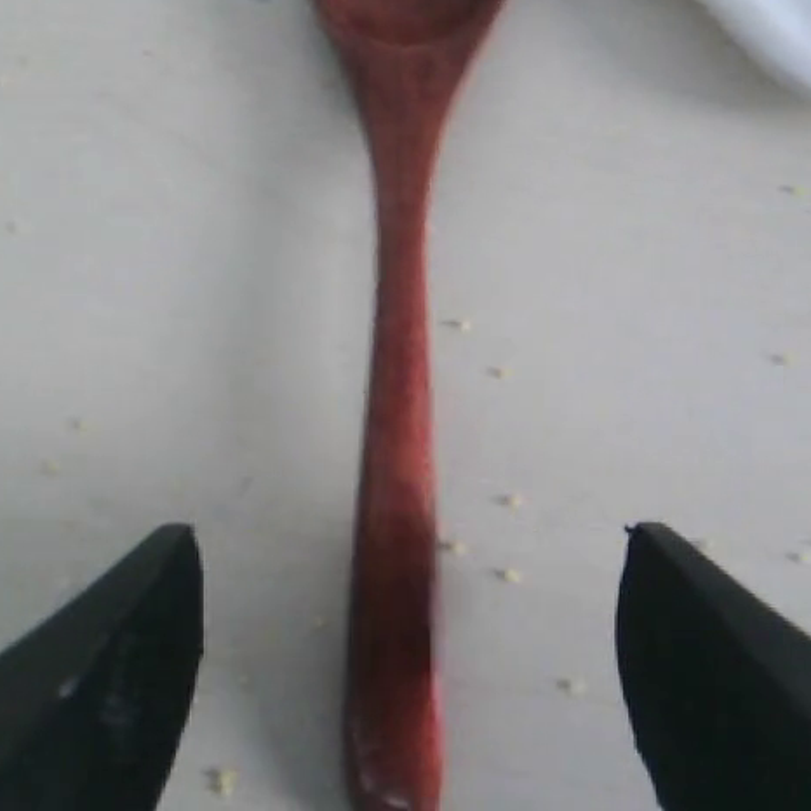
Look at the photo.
Measured along the approach axis, the fingertips are short of the spoon seen at 408,35 by 2.5 inches.
For the jaws to point directly at the spoon seen at 408,35, the camera frame direction is up.
